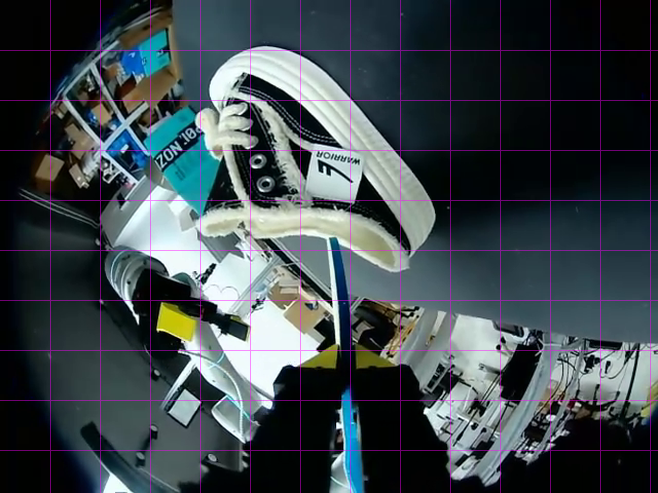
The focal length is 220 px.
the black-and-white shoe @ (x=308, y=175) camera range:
4.9 in.
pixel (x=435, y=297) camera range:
10.7 in.
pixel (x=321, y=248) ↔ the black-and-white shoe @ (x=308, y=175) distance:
13.4 in.
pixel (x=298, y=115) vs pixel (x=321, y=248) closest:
Pixel (x=298, y=115).
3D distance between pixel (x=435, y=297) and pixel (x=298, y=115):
10.4 in.
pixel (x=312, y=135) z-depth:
4.9 in.
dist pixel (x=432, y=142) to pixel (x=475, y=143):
1.2 in.
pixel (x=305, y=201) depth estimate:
4.9 in.
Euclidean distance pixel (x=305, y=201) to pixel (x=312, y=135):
1.9 in.
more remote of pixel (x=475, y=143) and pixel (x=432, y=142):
Pixel (x=432, y=142).
